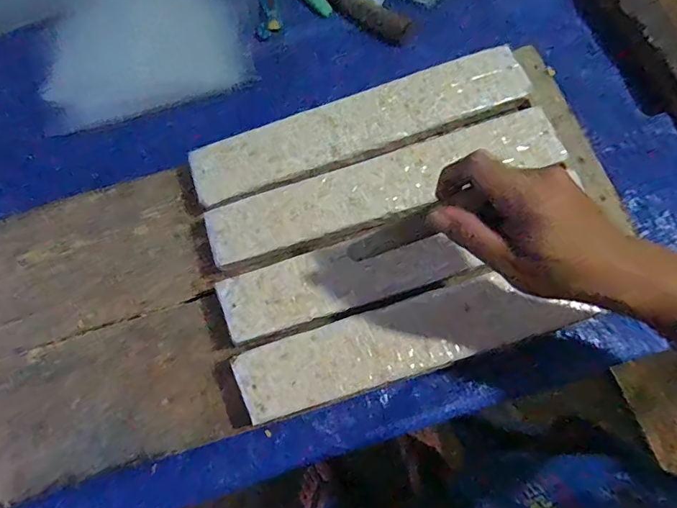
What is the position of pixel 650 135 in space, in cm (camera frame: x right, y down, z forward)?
(36.4, -13.9, 57.6)

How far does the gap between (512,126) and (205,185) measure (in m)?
0.325

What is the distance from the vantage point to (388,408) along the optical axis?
480 mm

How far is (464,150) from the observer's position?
491 millimetres

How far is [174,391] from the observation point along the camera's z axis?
0.463 meters

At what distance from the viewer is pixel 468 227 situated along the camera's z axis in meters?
0.319

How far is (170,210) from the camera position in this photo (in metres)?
0.513

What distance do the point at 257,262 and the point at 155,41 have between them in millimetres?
448

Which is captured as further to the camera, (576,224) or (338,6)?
(338,6)

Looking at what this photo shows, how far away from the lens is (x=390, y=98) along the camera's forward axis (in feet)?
1.658

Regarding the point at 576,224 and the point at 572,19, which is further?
the point at 572,19

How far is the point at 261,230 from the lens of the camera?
467 millimetres

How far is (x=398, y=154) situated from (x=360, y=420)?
277 mm

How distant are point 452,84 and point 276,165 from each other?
207mm

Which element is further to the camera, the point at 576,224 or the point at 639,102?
the point at 639,102

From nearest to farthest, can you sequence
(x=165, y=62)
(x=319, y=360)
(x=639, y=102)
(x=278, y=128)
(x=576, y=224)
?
(x=576, y=224) < (x=319, y=360) < (x=278, y=128) < (x=639, y=102) < (x=165, y=62)

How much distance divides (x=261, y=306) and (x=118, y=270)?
0.591 ft

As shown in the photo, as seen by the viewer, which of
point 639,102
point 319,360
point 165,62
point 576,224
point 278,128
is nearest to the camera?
point 576,224

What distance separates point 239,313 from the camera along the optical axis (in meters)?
0.441

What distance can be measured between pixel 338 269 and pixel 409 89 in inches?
8.31

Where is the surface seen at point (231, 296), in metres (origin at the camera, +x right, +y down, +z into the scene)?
(-0.105, 0.042, 0.446)

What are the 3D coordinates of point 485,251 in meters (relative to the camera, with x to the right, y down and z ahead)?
(0.098, -0.002, 0.320)

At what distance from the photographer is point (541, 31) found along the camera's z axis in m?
0.627
